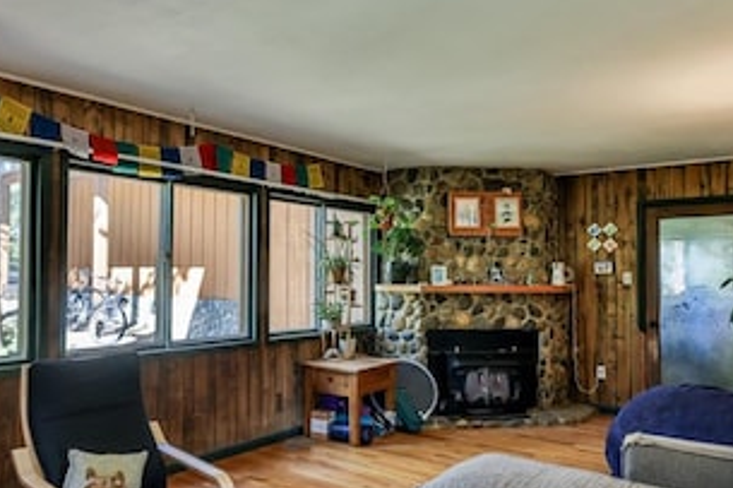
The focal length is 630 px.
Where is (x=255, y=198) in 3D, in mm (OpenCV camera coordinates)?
(-846, -319, 4726)

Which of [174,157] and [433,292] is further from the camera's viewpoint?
[433,292]

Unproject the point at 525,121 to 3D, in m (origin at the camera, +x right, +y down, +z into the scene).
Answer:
(1.04, -0.80, 4.51)

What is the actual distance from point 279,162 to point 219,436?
2.10 metres

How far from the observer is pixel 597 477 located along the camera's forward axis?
2347 mm

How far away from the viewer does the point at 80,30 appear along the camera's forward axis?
2.74 meters

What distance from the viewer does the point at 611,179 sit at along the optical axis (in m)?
6.46

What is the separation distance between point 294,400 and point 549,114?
277cm

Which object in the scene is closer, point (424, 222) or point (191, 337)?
point (191, 337)

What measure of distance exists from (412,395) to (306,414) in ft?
3.14

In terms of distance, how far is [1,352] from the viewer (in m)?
3.15

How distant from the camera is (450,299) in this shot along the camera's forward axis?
5.94m

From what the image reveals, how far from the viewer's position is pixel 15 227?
10.7 feet

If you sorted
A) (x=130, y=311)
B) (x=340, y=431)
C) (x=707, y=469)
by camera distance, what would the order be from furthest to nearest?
(x=340, y=431), (x=130, y=311), (x=707, y=469)

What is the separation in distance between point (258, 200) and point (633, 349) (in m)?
3.88

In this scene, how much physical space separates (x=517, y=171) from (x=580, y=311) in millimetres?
1543

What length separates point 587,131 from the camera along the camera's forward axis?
483 cm

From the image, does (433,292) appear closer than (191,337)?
No

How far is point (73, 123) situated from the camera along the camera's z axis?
3560 millimetres

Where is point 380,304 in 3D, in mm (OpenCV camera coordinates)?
(110, 595, 5988)

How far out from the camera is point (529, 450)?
4702mm

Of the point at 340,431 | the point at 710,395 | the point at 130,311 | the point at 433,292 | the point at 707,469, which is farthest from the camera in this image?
the point at 433,292

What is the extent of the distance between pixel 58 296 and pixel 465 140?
10.4 feet
